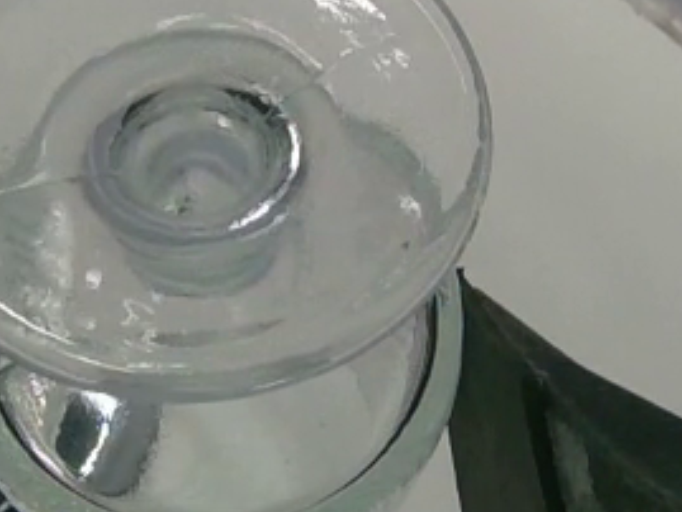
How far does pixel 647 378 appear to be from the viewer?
351 millimetres

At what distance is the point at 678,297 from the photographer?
14.32 inches

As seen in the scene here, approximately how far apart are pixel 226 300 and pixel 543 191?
30.0 centimetres

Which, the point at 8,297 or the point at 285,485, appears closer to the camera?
the point at 8,297

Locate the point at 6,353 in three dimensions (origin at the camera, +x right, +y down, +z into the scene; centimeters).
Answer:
(-3.2, 0.9, 9.5)

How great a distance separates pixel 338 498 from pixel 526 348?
0.091 ft

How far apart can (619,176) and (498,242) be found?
2.15 inches

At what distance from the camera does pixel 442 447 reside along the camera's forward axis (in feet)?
1.12

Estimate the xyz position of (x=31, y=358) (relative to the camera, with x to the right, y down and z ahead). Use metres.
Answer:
(-0.030, 0.010, 0.094)

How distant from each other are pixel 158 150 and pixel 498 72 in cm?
32.2

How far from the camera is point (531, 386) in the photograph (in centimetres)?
10.5

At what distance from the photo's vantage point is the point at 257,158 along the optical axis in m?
0.10

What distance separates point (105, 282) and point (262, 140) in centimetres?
2.2

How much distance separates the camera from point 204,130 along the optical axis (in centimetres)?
10.4

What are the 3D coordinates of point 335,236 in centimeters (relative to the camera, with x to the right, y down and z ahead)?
(-0.1, -0.2, 10.1)

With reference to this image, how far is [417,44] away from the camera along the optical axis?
0.348 ft

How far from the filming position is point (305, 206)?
4.02 inches

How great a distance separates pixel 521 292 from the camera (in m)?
0.37

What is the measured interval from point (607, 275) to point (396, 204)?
28.0cm
